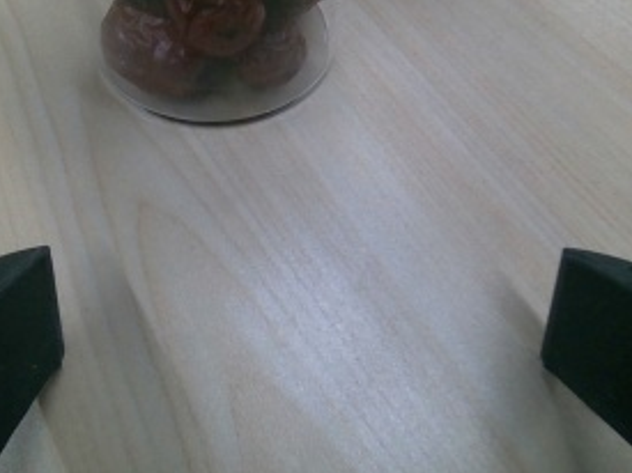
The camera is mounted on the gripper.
- How far off is the surface at [357, 361] from whoever took this picture?
- Approximately 0.120 m.
- Identify the one closer to the camera: the surface at [42, 8] or the surface at [600, 458].
- The surface at [600, 458].
- Order the surface at [242, 368] and the surface at [534, 212] by distance to the camera: which is closest?
- The surface at [242, 368].
